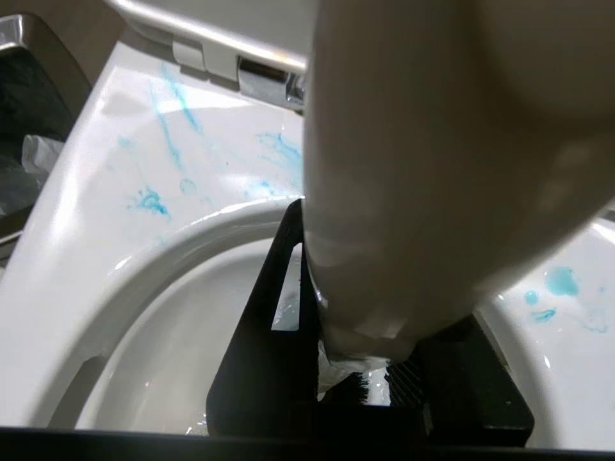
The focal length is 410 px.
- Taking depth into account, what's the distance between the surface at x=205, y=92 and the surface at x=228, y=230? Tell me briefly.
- Estimated: 8.6 centimeters.
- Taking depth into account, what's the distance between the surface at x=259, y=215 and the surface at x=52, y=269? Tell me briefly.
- Estimated: 11.6 centimeters.
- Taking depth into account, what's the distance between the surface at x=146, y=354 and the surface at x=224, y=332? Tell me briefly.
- Estimated: 6.4 centimeters.
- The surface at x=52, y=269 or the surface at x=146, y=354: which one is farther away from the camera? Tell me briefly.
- The farther one is the surface at x=146, y=354.
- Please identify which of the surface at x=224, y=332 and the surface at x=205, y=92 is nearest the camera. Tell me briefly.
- The surface at x=205, y=92, it seems.
